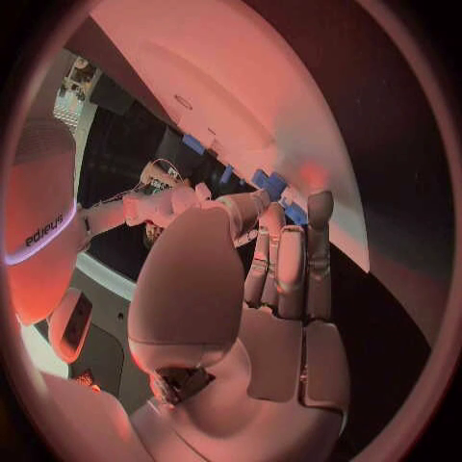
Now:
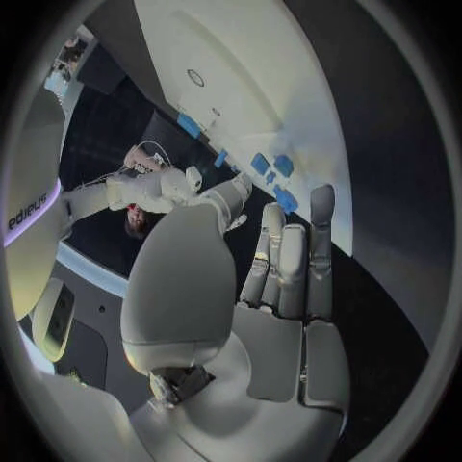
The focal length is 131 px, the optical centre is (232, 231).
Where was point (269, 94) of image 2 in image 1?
[252, 109]
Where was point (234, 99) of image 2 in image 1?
[222, 119]
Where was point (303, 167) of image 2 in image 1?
[302, 179]
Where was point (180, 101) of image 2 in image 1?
[180, 121]
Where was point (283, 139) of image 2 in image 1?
[278, 153]
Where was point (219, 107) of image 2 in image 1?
[213, 127]
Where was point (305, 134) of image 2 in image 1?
[298, 146]
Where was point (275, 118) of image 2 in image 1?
[266, 135]
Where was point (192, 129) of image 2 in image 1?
[198, 146]
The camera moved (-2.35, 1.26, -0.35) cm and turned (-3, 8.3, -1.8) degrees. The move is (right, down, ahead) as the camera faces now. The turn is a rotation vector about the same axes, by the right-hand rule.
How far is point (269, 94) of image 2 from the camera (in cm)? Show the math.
In image 1: (252, 109)
Lens distortion: too large to triangulate
Depth ≈ 8.0 cm
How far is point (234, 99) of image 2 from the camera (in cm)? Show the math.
In image 1: (222, 119)
Lens distortion: too large to triangulate
Depth ≈ 10.2 cm
